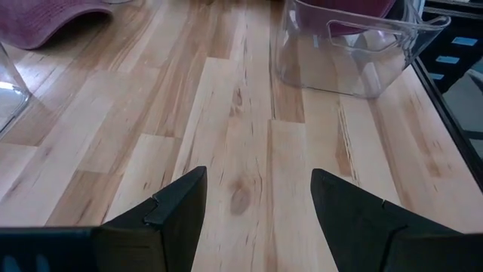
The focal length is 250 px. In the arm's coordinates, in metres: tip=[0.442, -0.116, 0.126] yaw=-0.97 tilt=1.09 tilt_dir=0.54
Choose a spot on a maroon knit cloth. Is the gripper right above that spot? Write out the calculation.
Maroon knit cloth: pixel (32, 18)
Where the gripper would land: (238, 258)
Error right in the image ≈ -0.266 m
Error up in the image ≈ 0.247 m
Image right, in the arm's axes = (cos(yaw), sin(yaw)) = (cos(-0.97), sin(-0.97)) = (0.565, -0.825)
Image up, in the arm's axes = (-sin(yaw), cos(yaw)) = (0.825, 0.565)
Move = error right × image right + error up × image up = -0.266 × (0.565, -0.825) + 0.247 × (0.825, 0.565) = (0.053, 0.359) m
Goal = tip + move = (0.442, -0.116) + (0.053, 0.359) = (0.495, 0.243) m
Distance to move = √(0.053² + 0.359²) = 0.363 m
Lined up (within 0.02 m)? 0.363 ≥ 0.02, so no
